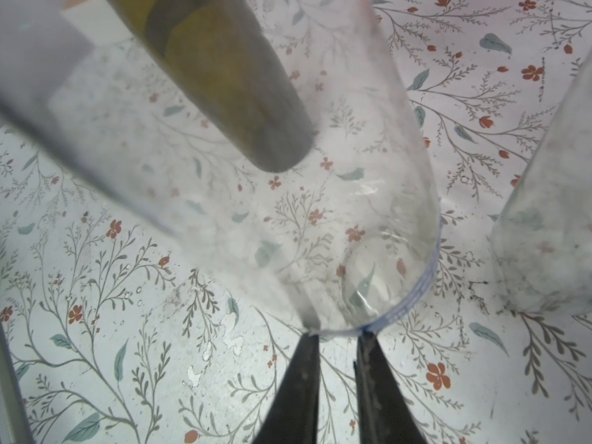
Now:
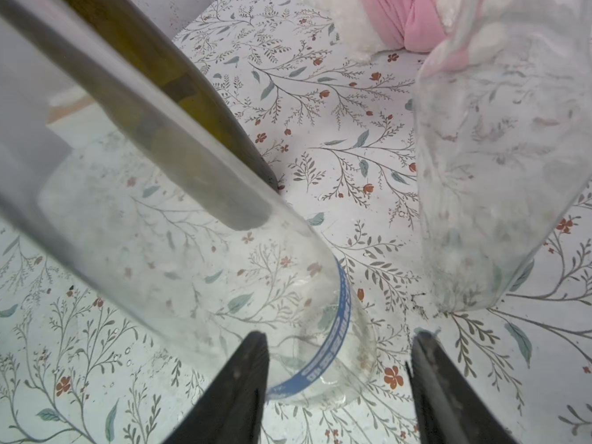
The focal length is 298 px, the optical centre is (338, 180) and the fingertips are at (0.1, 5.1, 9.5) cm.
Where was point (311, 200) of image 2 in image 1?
[349, 152]
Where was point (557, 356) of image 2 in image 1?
out of view
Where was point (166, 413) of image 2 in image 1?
[175, 364]
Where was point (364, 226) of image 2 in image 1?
[413, 189]
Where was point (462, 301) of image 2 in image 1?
[539, 300]
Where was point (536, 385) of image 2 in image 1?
out of view
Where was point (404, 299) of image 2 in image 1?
[459, 285]
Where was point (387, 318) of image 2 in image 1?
[436, 304]
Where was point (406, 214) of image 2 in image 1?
[470, 181]
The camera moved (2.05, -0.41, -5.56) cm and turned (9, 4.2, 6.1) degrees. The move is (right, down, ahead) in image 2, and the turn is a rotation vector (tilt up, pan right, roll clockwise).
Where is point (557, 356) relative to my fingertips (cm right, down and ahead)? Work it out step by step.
Match in image 1: out of view, so can't triangulate
Depth by eye ≈ 20.9 cm
Right of the camera ≈ 15.5 cm
Down from the camera ≈ 11.6 cm
Offset = (right, down, depth) − fingertips = (15.5, 11.6, 20.9) − (0.1, 5.1, 9.5) = (15.4, 6.5, 11.4) cm
Between the fingers? no
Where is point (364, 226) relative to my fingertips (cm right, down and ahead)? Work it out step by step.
Match in image 1: (413, 189)
Lens distortion: small
Corrected for the turn = (413, 189) rotated by (-9, -4.2, -6.1) degrees = (394, 229)
Parallax in x = 394 − 364 = 30 px
Pixels from centre = 394 − 338 = 56 px
Depth = (focal length × move right − pixels from centre × move ahead) ÷ parallax = (298 × 2.05 − 56 × (-5.56)) ÷ 30 = (610.9 − (-311.36)) ÷ 30 = 922.26 ÷ 30 = 30.7 cm
Right of the camera ≈ 2.7 cm
Down from the camera ≈ 4.4 cm
Offset = (right, down, depth) − fingertips = (2.7, 4.4, 30.7) − (0.1, 5.1, 9.5) = (2.6, -0.7, 21.2) cm
Between the fingers? no
